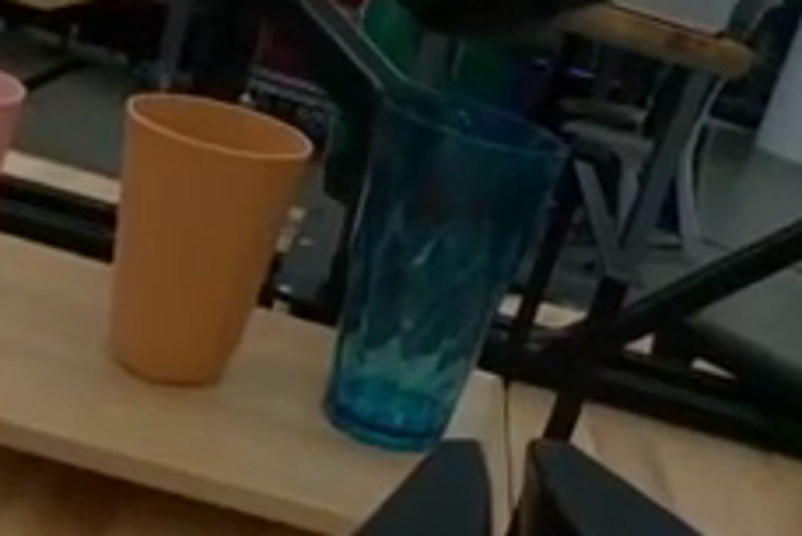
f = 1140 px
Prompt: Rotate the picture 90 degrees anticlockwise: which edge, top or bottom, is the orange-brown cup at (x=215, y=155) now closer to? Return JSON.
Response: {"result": "bottom"}

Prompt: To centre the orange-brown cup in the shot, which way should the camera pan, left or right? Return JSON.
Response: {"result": "left"}

